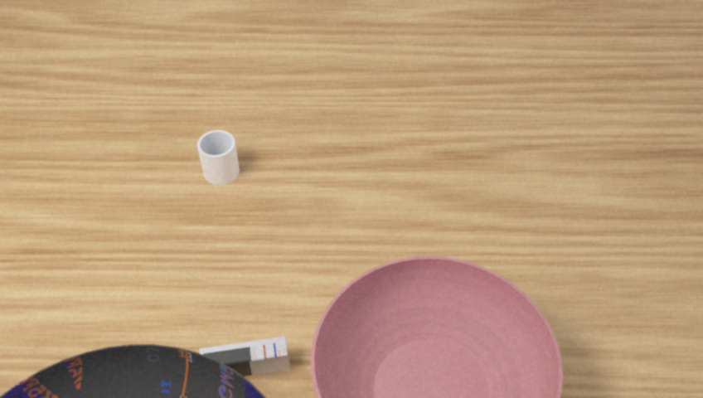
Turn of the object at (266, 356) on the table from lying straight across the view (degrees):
9°
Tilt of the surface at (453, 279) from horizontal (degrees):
62°
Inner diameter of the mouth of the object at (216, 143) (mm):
27 mm
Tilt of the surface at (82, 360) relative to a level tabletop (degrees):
81°
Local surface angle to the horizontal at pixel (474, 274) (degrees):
79°
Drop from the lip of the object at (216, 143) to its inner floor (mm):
30 mm
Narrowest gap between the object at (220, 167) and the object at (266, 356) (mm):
169 mm
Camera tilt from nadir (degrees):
40°
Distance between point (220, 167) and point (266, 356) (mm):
185 mm
